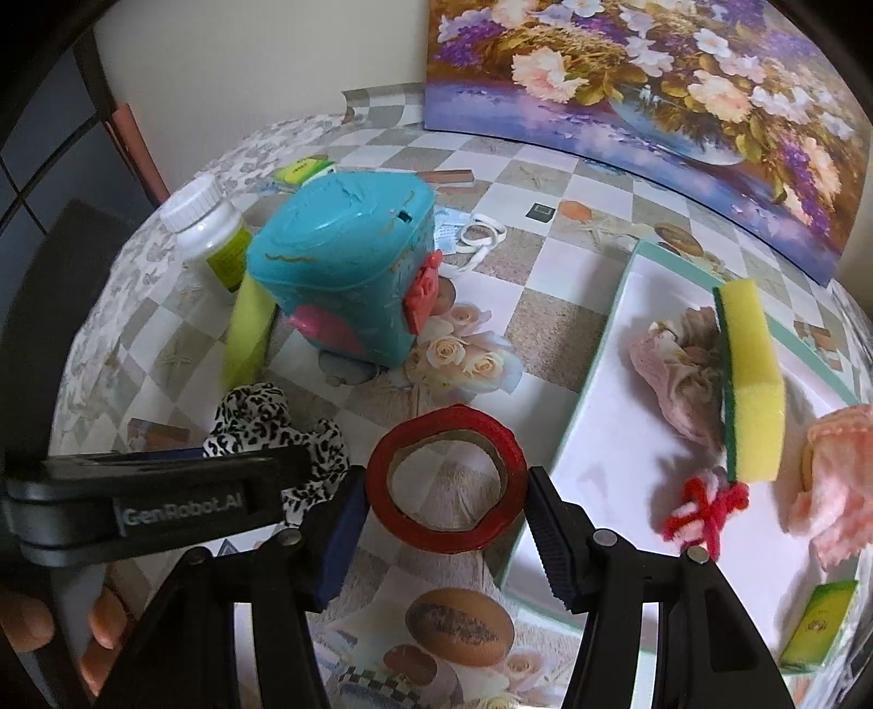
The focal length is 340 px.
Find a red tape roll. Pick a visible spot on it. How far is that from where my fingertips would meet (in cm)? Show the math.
Where the fingertips would meet: pixel (445, 476), depth ≈ 12.9 cm
Red tape roll: pixel (459, 422), depth ≈ 11.8 cm
Ahead = object depth − fingertip depth = 11.8 − 12.9 = -1.1 cm
Right of the fingertips ≈ 0.5 cm
Down from the fingertips ≈ -2.3 cm
Total distance = √(ahead² + right² + down²) = √((-1.1)² + 0.5² + (-2.3)²) = 2.6 cm
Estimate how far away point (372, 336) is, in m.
0.156
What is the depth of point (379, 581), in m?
0.140
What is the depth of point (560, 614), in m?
0.124
